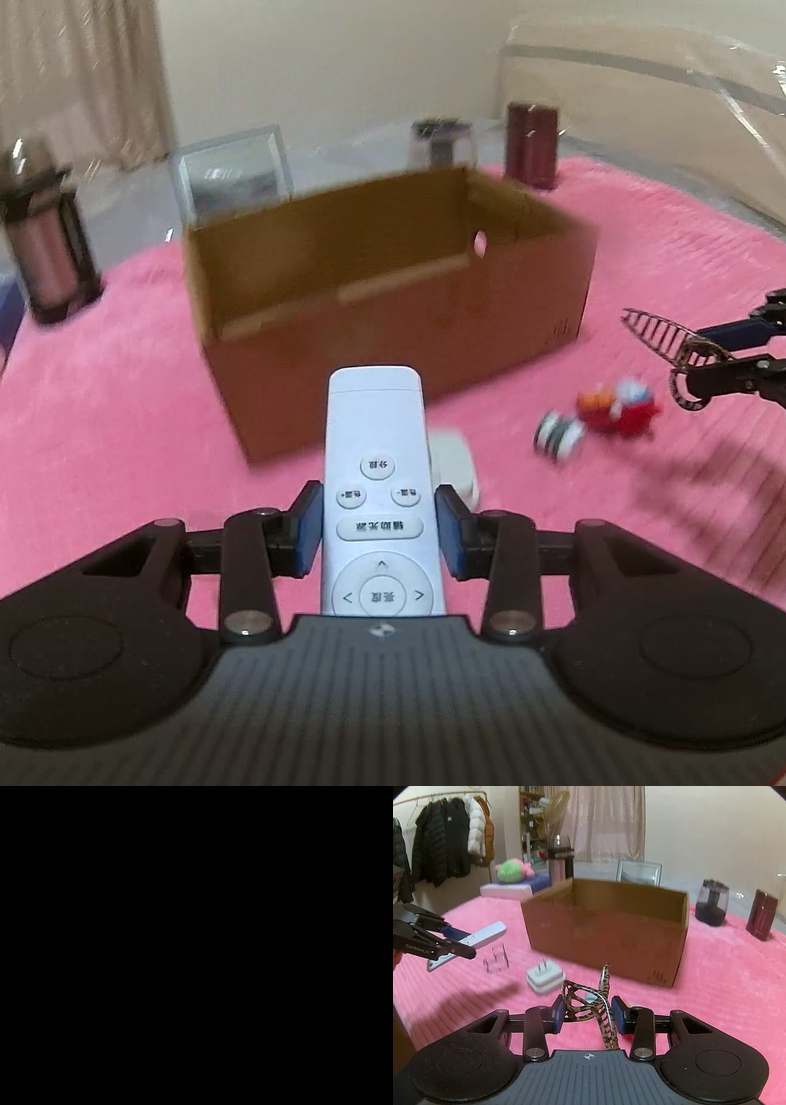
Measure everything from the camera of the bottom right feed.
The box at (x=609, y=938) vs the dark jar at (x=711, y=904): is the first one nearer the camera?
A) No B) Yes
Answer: B) Yes
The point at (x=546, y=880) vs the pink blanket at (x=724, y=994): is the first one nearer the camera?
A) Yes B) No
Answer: B) No
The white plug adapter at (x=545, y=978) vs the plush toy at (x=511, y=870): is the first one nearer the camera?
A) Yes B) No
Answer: A) Yes
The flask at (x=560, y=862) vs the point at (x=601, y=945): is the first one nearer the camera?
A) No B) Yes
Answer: A) No
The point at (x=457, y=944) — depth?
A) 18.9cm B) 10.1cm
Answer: A) 18.9cm
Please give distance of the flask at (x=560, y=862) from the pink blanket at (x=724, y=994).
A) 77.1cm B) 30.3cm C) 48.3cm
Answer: A) 77.1cm
